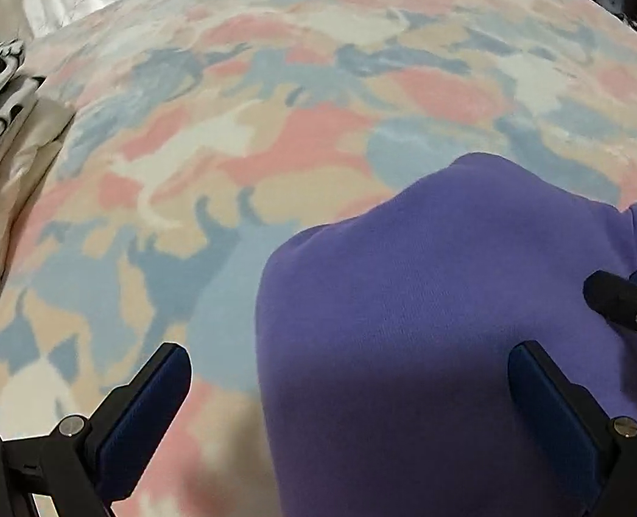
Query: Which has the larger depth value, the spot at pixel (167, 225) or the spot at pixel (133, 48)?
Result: the spot at pixel (133, 48)
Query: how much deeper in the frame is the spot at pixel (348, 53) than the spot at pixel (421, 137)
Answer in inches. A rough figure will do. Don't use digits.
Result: three inches
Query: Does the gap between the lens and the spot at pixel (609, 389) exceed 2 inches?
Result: yes
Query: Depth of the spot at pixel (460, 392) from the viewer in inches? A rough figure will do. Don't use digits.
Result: four inches
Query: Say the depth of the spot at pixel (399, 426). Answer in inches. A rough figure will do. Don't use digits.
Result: four inches
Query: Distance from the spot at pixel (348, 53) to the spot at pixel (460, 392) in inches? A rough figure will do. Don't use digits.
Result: fourteen inches
